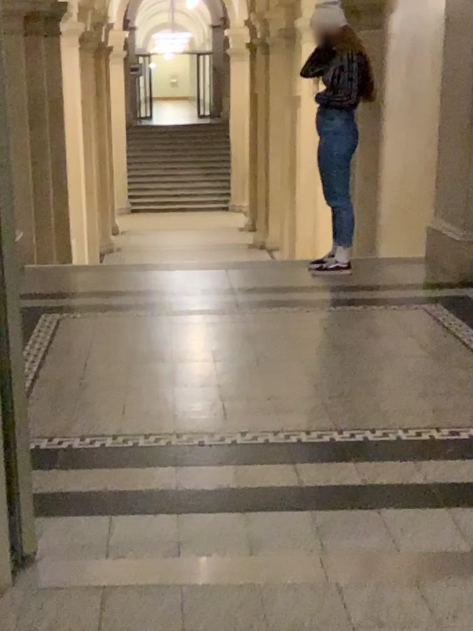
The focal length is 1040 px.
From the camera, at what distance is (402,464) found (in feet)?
11.5

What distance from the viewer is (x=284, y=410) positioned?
4.08 metres

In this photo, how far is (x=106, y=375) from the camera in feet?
14.8

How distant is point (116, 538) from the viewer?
292 cm

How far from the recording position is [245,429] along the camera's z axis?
385cm

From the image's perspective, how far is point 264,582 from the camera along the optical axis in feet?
8.79
